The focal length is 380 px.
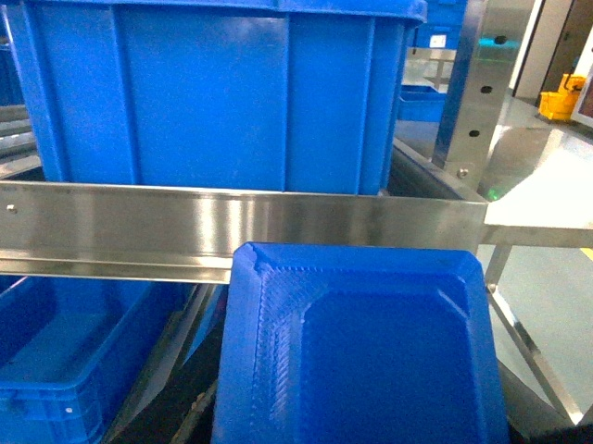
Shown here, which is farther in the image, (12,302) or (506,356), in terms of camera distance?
(506,356)

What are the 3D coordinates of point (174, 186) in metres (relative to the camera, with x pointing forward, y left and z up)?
(0.340, 0.119, 0.041)

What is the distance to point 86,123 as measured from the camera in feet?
1.04

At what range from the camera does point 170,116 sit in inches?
12.33

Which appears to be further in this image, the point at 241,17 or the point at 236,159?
the point at 236,159

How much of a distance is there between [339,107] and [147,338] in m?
0.80

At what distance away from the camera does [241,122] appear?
314 millimetres

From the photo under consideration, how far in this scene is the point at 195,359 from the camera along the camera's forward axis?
0.07 meters

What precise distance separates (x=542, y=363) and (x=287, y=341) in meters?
1.32

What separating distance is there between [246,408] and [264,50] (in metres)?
0.29

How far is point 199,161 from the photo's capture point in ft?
1.08

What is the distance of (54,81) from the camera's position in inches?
11.97

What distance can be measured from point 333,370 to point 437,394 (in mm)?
18

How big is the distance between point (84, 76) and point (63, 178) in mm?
94

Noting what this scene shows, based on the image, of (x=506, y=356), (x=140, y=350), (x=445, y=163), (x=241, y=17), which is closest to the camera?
(x=241, y=17)

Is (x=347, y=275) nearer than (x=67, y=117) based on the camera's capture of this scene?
Yes

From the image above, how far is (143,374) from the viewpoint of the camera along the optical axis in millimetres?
848

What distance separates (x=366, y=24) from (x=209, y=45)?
12.1 cm

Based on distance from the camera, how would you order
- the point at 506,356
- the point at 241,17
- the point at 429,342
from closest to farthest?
1. the point at 429,342
2. the point at 241,17
3. the point at 506,356

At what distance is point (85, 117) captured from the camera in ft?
1.04

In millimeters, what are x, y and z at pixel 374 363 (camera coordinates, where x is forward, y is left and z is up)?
(61, -11, -22)

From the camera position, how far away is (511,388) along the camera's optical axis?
6.5cm

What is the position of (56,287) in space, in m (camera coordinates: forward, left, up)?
(0.983, 0.656, -0.147)
